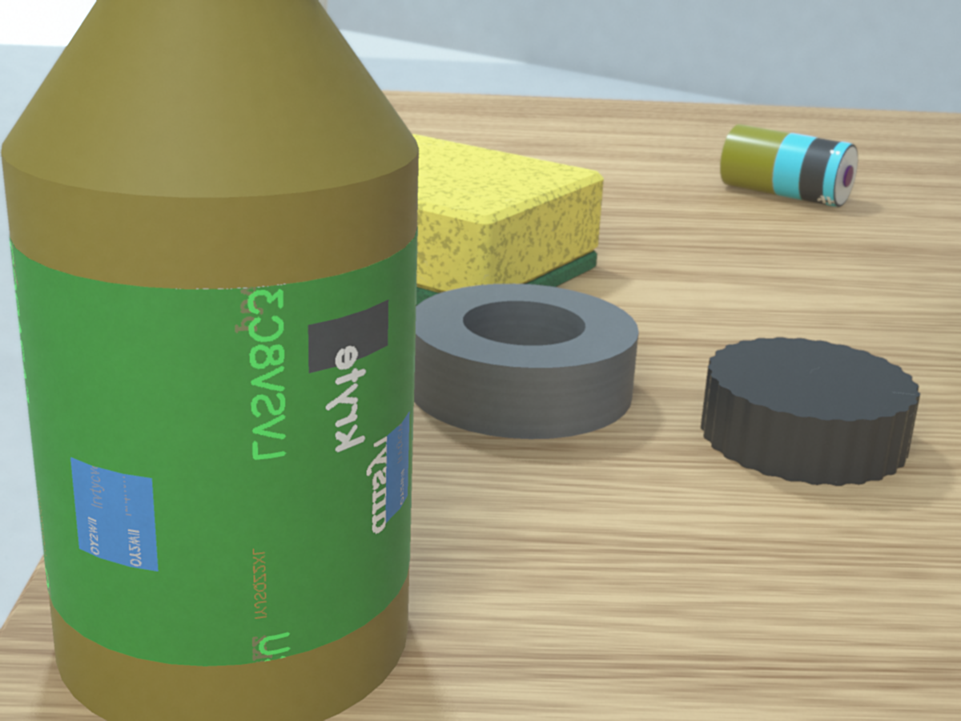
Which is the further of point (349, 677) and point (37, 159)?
point (349, 677)

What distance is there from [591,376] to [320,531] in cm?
12.5

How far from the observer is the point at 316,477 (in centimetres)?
19.0

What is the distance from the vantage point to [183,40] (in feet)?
0.56

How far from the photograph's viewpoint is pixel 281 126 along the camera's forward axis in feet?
0.57

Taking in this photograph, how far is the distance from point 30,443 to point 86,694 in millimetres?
1635

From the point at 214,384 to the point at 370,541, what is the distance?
41 mm

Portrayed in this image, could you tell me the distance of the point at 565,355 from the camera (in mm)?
307

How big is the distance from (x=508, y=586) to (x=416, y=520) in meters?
0.03

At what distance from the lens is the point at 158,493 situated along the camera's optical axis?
18.4 cm

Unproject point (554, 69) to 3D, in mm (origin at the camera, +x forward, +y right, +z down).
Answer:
(4625, 272, -1070)

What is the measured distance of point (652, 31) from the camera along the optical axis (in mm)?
4341

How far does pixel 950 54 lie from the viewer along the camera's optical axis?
3.73m

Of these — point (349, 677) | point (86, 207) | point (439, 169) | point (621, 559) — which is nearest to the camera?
point (86, 207)

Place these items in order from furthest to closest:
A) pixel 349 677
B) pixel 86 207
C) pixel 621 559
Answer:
pixel 621 559
pixel 349 677
pixel 86 207

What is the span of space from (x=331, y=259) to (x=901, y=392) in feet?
0.57

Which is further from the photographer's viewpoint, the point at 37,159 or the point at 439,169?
the point at 439,169

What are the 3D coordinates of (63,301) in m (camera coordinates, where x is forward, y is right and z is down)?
(0.178, -0.059, -0.008)

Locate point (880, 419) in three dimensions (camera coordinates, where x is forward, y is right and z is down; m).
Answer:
(0.288, 0.091, 0.013)

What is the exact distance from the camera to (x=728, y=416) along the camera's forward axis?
0.30 meters

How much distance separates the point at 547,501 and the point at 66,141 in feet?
0.47

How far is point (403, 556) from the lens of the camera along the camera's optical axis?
0.22m

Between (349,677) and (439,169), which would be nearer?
(349,677)
